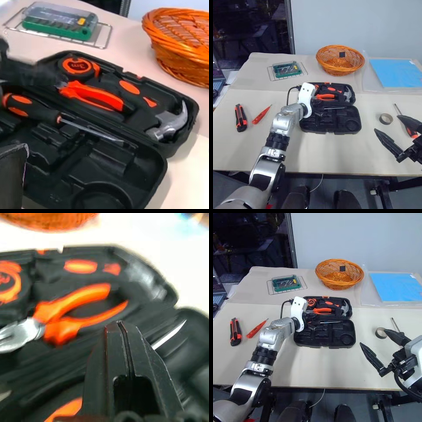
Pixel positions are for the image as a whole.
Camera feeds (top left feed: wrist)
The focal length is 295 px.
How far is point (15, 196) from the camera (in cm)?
8.7
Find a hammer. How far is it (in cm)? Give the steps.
Location: (170, 124)
Endpoints: (160, 113), (179, 130)
Span in the image = sqrt((179 - 160)**2 + (130 - 113)**2) = 25 px
Actual span ~ 3.4 cm
Depth = focal length * actual span / span in the image = 295 * 3.4 / 25 = 40.1 cm
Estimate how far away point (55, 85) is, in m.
0.395
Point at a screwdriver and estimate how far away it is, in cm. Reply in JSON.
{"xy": [54, 118], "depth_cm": 35.1}
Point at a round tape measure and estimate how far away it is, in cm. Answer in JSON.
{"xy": [76, 64], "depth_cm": 45.7}
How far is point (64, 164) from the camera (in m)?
0.310
